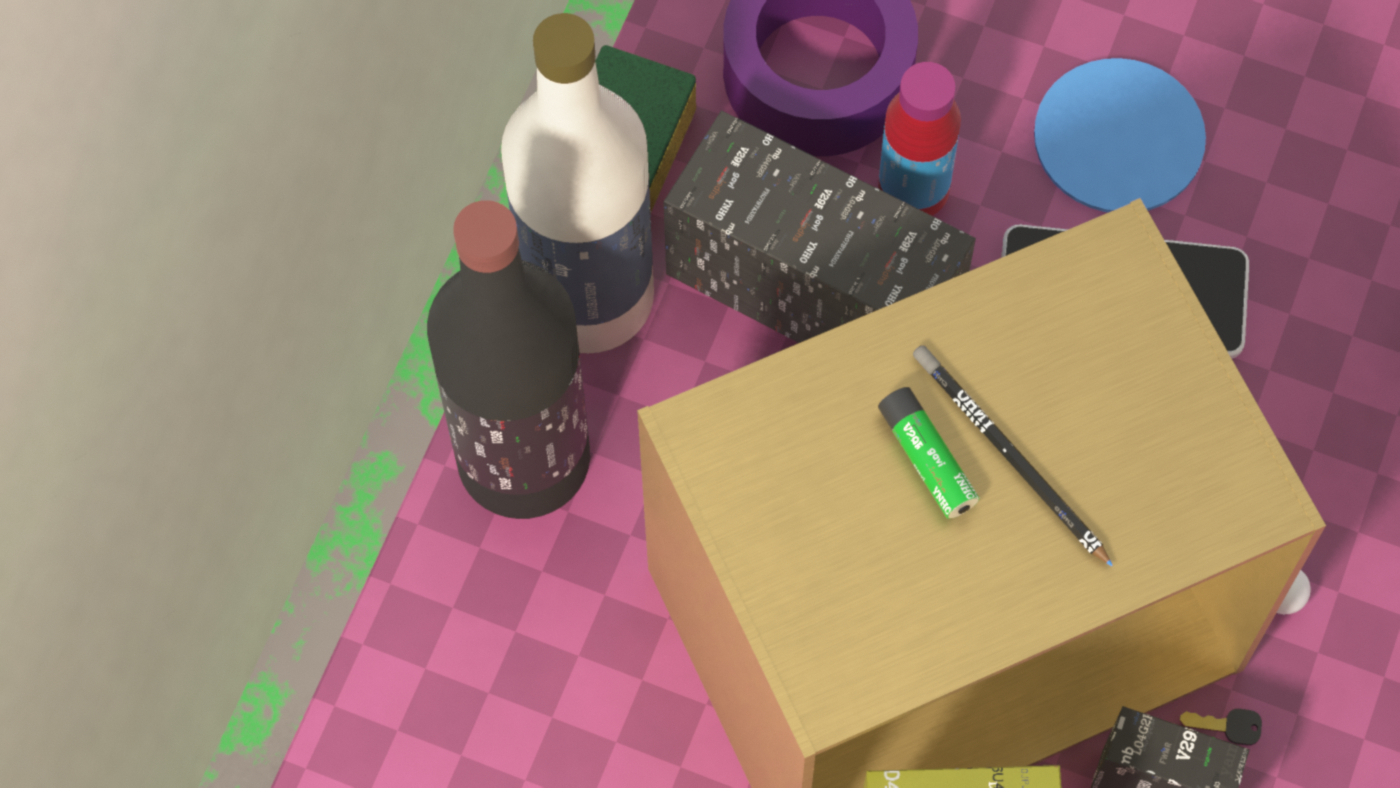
Input: Is the bottle at x=509, y=371 farther from the camera than the point at x=424, y=415, or is it the other way around?
Output: the point at x=424, y=415
Input: How far does the box at x=798, y=235 lie from the point of view of this shot (feet)? A rough figure will do.
Output: Looks like 5 ft.
Input: The pencil at x=1011, y=453 — depth (feet)? A rough figure will do.
Output: Estimated at 5 ft.
Input: Which object lies further away from the lens, the point at x=1205, y=478 or the point at x=721, y=65?
Output: The point at x=721, y=65.
Input: Give me the range from the camera to the point at x=551, y=525. Answer in feet. A rough figure will do.
Output: 5 ft or so.
Input: Depth reading at the point at x=765, y=291 (feet)? A rough figure will do.
Output: 5 ft, roughly.
